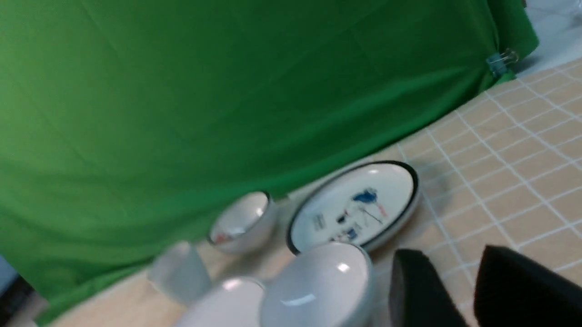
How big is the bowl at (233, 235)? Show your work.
True span ≈ 10.3 cm
Edge pixels: (217, 249), (275, 203)
Span in pixels = √((275 - 217)² + (249 - 203)²) = 74 px
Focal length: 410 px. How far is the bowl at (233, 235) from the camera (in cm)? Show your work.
Depth = focal length × true span / span in pixels = 410 × 10.3 / 74 = 57.1 cm
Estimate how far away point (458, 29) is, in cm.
58.9
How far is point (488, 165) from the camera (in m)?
0.49
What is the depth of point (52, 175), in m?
0.76
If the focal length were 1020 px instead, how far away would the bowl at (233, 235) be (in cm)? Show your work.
Depth = focal length × true span / span in pixels = 1020 × 10.3 / 74 = 142.0 cm
